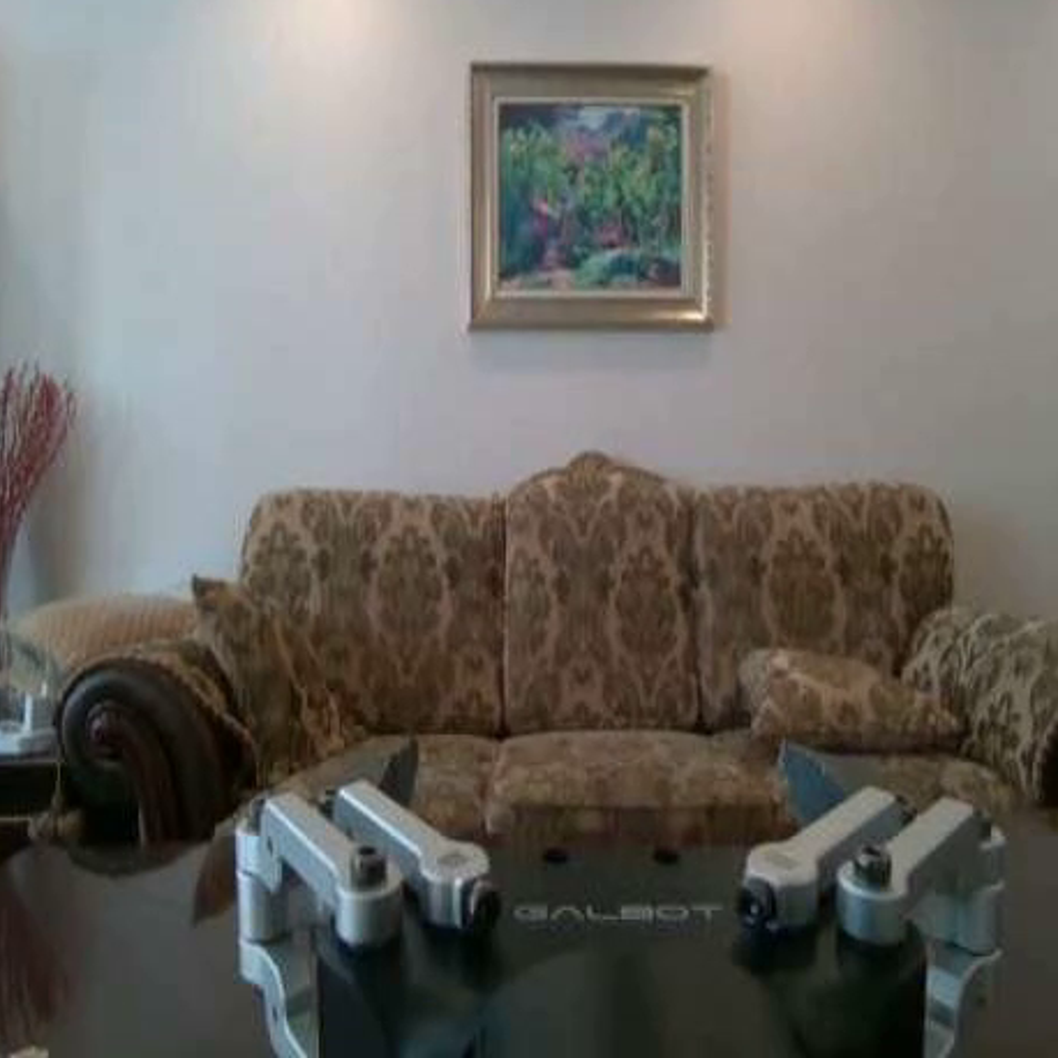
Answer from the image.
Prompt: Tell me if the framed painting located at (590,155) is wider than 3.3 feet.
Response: No.

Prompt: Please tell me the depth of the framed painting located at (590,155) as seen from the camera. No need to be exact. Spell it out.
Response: Eight feet.

